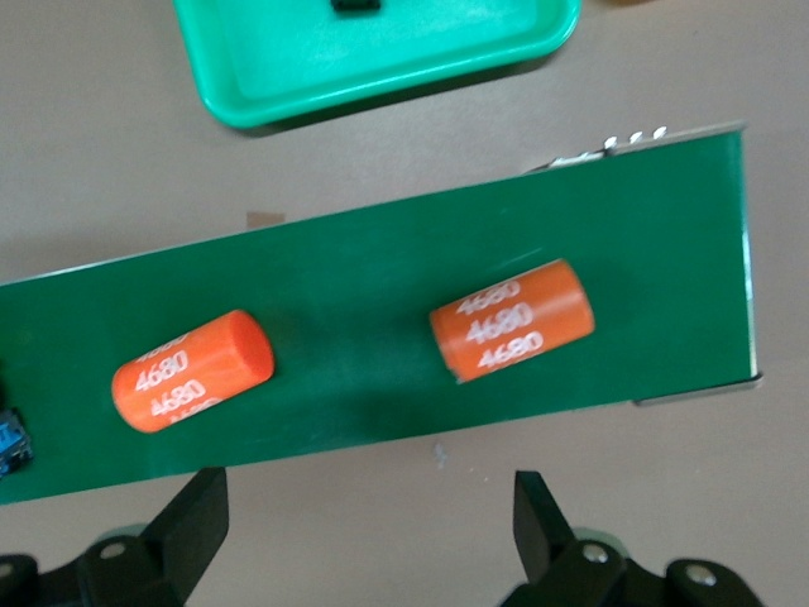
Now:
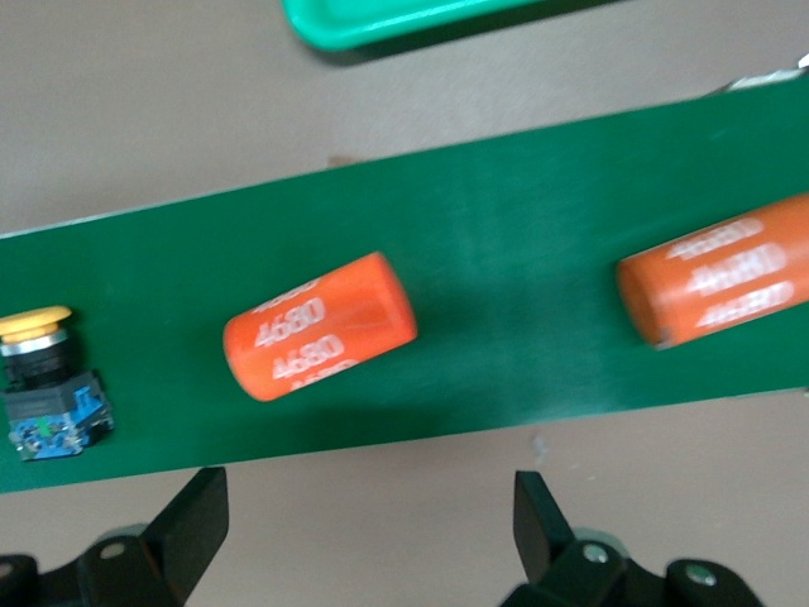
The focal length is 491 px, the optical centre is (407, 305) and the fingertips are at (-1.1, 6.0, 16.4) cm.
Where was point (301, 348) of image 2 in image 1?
[171, 391]
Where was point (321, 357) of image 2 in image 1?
[188, 397]
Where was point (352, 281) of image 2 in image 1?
[211, 336]
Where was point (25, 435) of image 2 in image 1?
out of view
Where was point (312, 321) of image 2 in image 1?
[179, 370]
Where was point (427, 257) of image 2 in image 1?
[285, 309]
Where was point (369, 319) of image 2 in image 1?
[224, 366]
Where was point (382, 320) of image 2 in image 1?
[235, 367]
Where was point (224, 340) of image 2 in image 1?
[112, 385]
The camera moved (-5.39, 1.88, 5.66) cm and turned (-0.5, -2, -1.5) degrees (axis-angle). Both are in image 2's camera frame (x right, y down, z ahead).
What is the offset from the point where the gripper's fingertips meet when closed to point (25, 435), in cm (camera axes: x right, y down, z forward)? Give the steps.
Match in image 1: out of view, so can't triangulate
Depth: about 26.0 cm
Right of the camera: about -20.5 cm
Down from the camera: about 7.0 cm
From the fingertips = (right, down, depth) - fingertips = (-20.5, 7.0, 26.0) - (-1.1, 6.0, 16.4) = (-19.4, 1.0, 9.6) cm
Would the fingertips close on that exact spot? no
